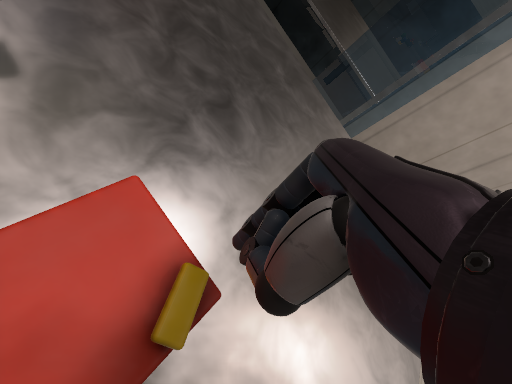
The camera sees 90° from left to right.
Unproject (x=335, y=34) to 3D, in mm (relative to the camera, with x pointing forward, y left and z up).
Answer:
(1138, -356, 705)

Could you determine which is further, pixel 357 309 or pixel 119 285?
pixel 357 309

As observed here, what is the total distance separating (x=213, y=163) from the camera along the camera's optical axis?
31.5cm

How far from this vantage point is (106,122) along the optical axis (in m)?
0.251

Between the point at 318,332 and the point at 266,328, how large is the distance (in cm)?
8.2

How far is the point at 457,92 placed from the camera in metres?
1.787

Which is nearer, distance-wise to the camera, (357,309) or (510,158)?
(357,309)

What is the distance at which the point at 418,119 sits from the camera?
1.980m

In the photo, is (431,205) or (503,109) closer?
(431,205)

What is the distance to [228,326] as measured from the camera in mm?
244

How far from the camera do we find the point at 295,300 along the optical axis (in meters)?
0.086

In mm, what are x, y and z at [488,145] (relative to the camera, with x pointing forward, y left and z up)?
(1813, -1658, 332)

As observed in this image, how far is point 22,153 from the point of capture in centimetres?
19.8

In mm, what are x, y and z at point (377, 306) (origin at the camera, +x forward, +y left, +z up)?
(60, -29, -27)

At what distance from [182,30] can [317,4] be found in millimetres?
1057

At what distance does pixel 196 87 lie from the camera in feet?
1.154

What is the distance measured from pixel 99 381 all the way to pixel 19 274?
0.066 metres

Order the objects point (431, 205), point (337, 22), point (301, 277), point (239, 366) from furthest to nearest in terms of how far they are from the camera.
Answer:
point (337, 22) > point (239, 366) > point (301, 277) > point (431, 205)

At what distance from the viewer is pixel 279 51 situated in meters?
0.567

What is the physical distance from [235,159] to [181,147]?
7.6cm

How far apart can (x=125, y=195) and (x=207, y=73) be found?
10.81 inches

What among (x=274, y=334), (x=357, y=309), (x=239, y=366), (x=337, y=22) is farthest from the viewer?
(x=337, y=22)

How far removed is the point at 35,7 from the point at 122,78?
3.79 inches
